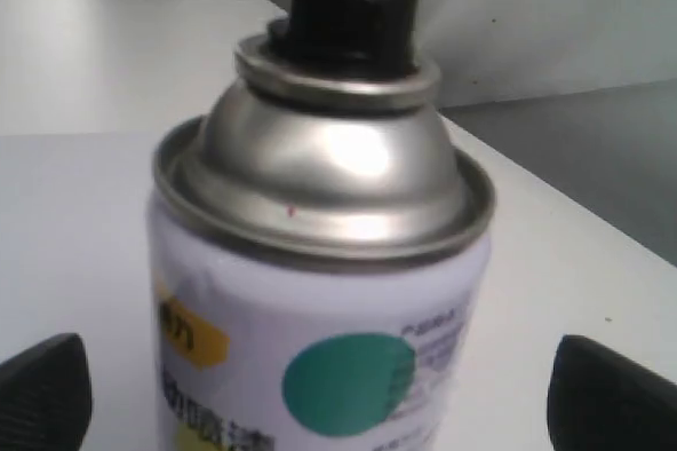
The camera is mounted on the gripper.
alignment move for the spray can @ (318, 216)?
A) 0.0in left, 2.0in down B) 0.0in left, 2.0in up
B
Along the gripper frame's vertical axis, how far is the black nozzle @ (336, 34) from where the gripper points?
A) 2.9in down B) 2.9in up
B
